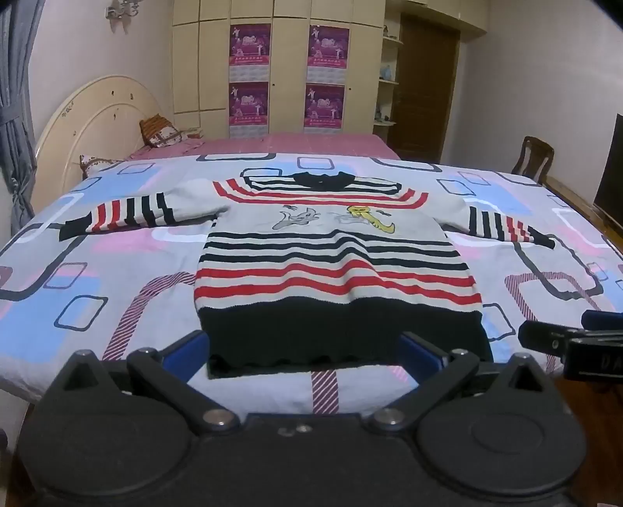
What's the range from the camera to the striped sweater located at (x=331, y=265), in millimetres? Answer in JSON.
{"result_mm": 461}
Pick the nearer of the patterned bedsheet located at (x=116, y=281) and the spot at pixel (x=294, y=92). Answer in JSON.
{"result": "patterned bedsheet located at (x=116, y=281)"}
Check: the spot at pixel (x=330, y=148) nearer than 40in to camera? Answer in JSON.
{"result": false}
